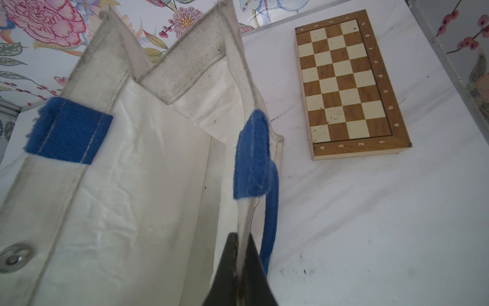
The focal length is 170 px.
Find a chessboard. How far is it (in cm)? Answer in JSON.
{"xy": [354, 118], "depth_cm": 25.8}
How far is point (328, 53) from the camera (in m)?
0.30
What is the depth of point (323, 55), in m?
0.30
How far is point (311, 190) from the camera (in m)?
0.27
